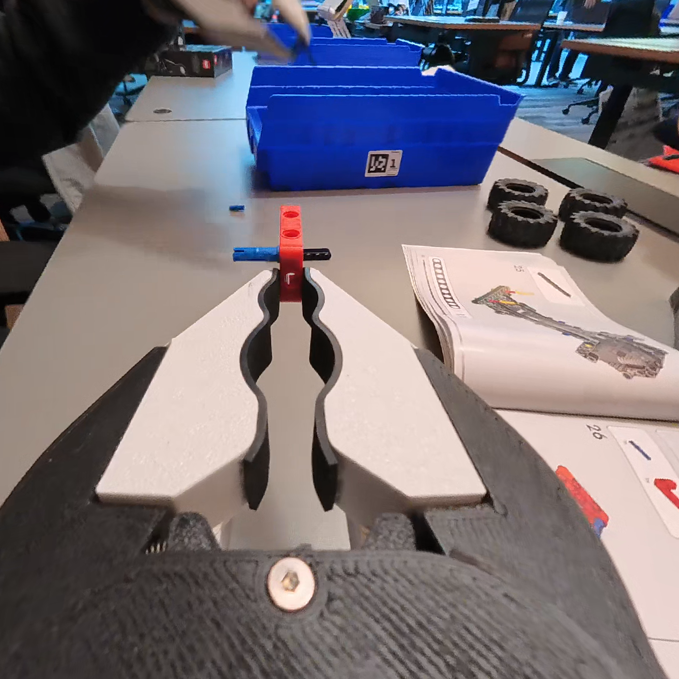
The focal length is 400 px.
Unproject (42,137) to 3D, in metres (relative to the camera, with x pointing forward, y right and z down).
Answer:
(0.335, -0.289, -0.197)

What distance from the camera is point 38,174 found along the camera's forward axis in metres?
0.994

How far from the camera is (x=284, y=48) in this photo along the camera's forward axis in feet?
0.788

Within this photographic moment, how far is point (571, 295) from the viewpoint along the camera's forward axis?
1.098 feet

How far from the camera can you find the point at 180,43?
38.08 inches

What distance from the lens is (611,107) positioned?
2.092 metres

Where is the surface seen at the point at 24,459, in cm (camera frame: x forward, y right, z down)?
(17.9, -15.3, 5.7)

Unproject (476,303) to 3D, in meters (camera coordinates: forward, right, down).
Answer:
(0.305, 0.097, -0.029)

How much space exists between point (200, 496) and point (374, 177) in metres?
0.458

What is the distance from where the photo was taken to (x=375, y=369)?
9.1 centimetres

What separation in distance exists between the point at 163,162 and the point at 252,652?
56.4cm

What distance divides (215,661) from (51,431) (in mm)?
199

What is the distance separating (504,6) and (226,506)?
4332mm

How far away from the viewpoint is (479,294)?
319 millimetres

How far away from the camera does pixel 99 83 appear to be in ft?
1.053

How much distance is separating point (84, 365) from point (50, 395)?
25mm

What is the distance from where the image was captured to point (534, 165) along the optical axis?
1.933ft

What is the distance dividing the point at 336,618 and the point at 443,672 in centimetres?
1.2
